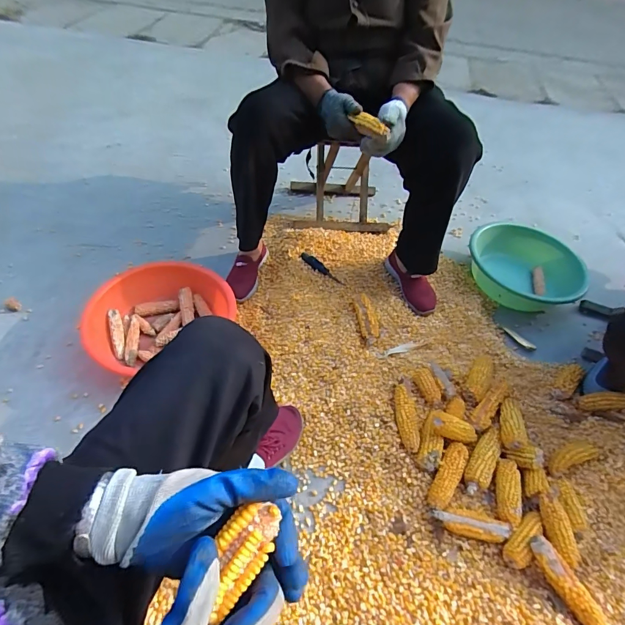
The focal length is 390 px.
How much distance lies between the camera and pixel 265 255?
118.5cm

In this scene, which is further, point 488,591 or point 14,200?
point 14,200

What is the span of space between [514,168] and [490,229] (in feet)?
2.001

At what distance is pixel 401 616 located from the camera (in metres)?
0.659

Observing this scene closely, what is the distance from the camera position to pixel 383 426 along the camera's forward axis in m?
0.853

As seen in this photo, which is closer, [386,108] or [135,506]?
[135,506]

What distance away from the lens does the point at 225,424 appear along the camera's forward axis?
0.417 m

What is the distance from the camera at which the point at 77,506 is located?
10.96 inches

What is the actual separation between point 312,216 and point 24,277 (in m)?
0.882

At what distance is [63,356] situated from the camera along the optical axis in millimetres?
931

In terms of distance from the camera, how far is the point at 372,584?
2.259 feet

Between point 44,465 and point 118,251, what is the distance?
104.4 cm

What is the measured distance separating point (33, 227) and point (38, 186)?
0.793 ft

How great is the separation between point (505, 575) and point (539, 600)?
6.0 centimetres

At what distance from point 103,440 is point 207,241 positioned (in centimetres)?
94.2

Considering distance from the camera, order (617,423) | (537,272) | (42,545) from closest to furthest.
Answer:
1. (42,545)
2. (617,423)
3. (537,272)

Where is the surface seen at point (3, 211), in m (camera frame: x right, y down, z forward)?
(-1.090, -0.355, 1.372)

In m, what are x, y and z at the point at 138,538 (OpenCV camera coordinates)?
(-0.127, 0.165, 0.284)

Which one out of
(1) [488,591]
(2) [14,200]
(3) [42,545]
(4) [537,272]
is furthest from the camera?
(2) [14,200]

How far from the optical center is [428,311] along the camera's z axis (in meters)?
1.090

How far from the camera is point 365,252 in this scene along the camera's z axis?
49.44 inches

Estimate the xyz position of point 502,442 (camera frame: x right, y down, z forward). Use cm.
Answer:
(40.5, 27.7, 82.6)

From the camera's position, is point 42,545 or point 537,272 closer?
point 42,545
